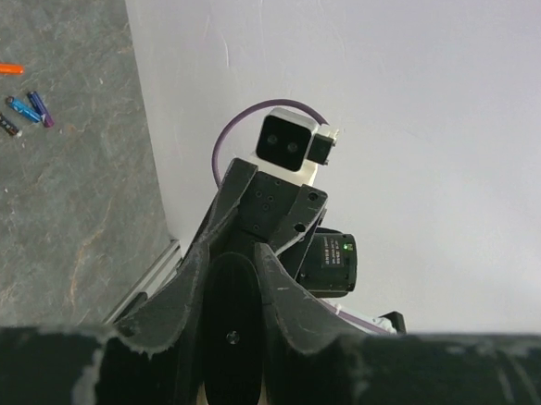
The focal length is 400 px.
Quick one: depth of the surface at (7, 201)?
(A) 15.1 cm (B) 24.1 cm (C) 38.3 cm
C
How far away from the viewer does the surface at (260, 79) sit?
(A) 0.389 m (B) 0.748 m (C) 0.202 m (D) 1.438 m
B
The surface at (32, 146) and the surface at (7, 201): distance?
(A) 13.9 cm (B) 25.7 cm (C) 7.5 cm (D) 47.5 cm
C
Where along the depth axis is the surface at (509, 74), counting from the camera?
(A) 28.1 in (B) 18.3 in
A
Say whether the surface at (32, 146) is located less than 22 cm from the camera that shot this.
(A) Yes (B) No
B
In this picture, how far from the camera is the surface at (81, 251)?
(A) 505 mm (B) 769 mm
A
